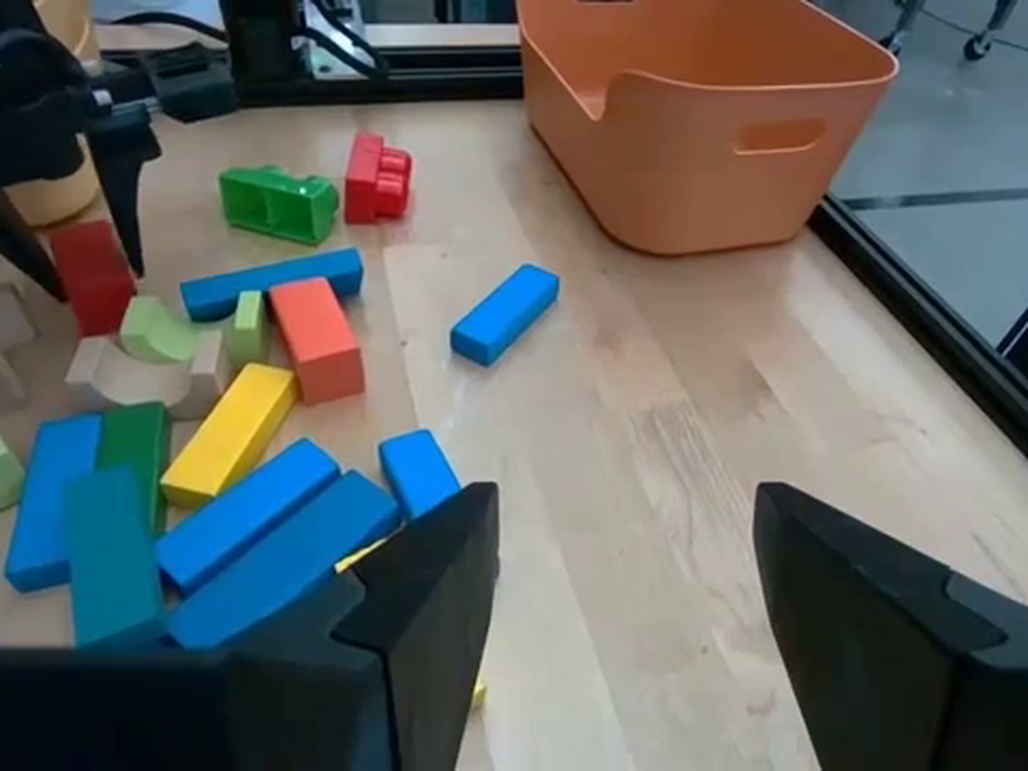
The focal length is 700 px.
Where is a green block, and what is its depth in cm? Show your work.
Position in the image: (279, 204)
Endpoints: (221, 189), (334, 215)
Apparent size = √((334 - 221)² + (215 - 189)²) = 116 px
True size ≈ 6.8 cm
Distance = focal length · true size / apparent size = 700 · 6.8 / 116 = 41.0 cm
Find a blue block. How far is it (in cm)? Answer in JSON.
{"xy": [521, 298], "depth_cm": 38.8}
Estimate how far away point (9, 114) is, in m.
0.248
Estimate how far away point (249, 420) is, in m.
0.306
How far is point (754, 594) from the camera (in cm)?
28.7
